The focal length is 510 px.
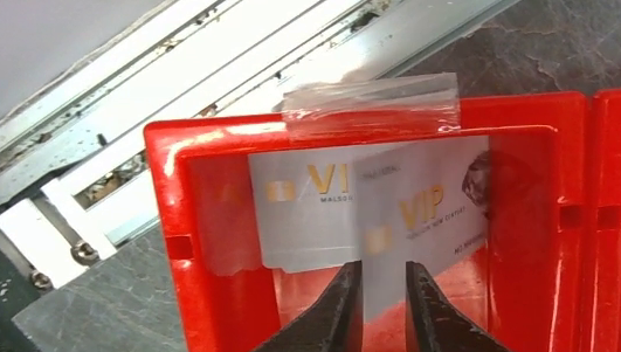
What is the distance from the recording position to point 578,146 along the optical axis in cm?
12.9

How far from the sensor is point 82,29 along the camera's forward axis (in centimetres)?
24.7

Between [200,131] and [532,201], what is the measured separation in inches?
3.93

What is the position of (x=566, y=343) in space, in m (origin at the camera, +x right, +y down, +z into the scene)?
(0.077, 0.051, 0.140)

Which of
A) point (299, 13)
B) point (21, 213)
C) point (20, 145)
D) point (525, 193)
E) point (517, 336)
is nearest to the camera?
point (525, 193)

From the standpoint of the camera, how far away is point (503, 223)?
0.620 feet

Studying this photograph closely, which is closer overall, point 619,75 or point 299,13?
point 619,75

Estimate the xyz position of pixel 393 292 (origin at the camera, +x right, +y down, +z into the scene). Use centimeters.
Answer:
(3.6, 5.1, 21.4)

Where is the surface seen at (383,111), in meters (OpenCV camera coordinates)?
(0.019, -0.017, 0.133)

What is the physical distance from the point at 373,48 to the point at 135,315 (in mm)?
165

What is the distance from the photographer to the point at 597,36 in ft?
0.632

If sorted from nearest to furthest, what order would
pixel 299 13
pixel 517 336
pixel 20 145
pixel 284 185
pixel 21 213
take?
pixel 517 336 < pixel 284 185 < pixel 299 13 < pixel 21 213 < pixel 20 145

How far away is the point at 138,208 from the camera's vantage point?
0.830 ft

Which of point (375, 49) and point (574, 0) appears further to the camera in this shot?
point (375, 49)

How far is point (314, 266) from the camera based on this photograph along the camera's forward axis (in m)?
0.219

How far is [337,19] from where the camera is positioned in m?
0.228

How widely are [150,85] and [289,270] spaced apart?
0.117 m

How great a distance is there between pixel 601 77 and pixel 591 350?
116 mm

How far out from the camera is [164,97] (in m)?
0.261

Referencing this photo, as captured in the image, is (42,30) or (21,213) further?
(21,213)

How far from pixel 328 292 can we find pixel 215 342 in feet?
0.186

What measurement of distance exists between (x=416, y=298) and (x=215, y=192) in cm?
8.0

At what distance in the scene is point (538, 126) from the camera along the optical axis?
5.13 inches
